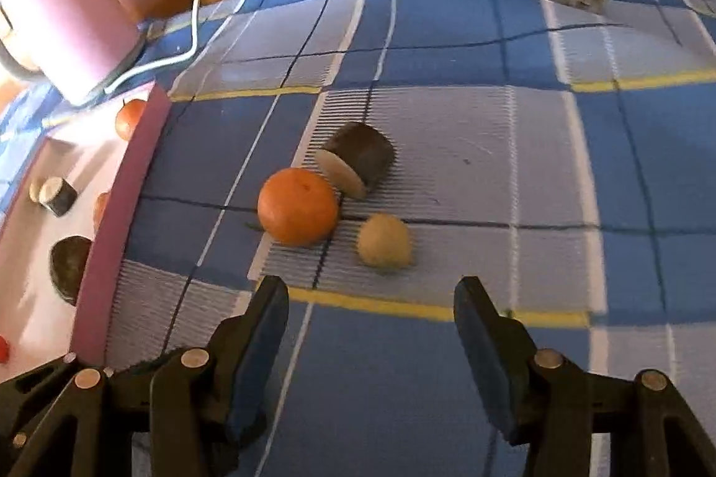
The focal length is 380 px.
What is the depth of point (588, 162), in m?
0.19
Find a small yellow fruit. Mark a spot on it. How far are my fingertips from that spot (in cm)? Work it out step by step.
Where the fingertips would meet: pixel (373, 287), depth ≈ 12.9 cm
Small yellow fruit: pixel (383, 242), depth ≈ 16.8 cm
Ahead = object depth − fingertip depth = 16.8 − 12.9 = 3.9 cm
Right of the fingertips ≈ 0.5 cm
Down from the fingertips ≈ -0.9 cm
Distance = √(ahead² + right² + down²) = √(3.9² + 0.5² + (-0.9)²) = 4.0 cm
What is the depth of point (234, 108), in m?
0.29
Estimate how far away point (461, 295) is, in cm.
10.5
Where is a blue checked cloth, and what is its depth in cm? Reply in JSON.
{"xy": [652, 181], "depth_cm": 16.8}
